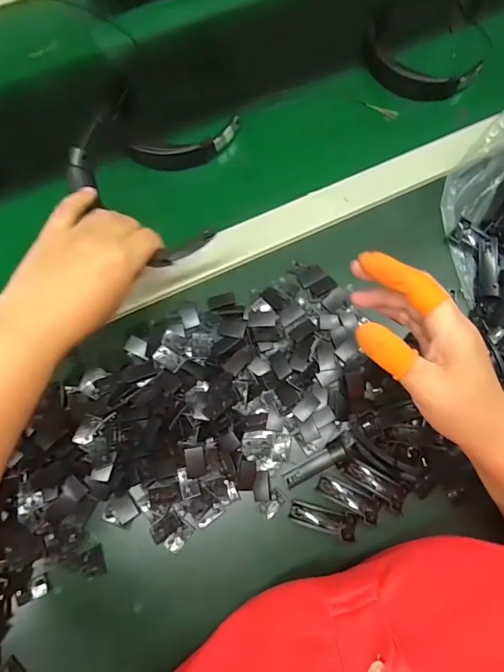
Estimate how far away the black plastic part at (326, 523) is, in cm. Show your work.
Edge pixels: (290, 507), (355, 529)
Real size ≈ 5.9 cm
Size in pixels = sqrt((355 - 290)^2 + (529 - 507)^2) = 69 px
Focal length ≈ 420 px
Distance from the camera = focal length * real size / size in pixels = 420 * 5.9 / 69 = 35.9 cm
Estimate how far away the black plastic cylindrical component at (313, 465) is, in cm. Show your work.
Edge pixels: (285, 483), (351, 444)
Real size ≈ 6.7 cm
Size in pixels = sqrt((351 - 285)^2 + (483 - 444)^2) = 77 px
Distance from the camera = focal length * real size / size in pixels = 420 * 6.7 / 77 = 36.5 cm
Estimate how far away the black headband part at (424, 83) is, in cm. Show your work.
Edge pixels: (361, 46), (473, 81)
Real size ≈ 14.0 cm
Size in pixels = sqrt((473 - 361)^2 + (81 - 46)^2) = 117 px
Distance from the camera = focal length * real size / size in pixels = 420 * 14.0 / 117 = 50.3 cm
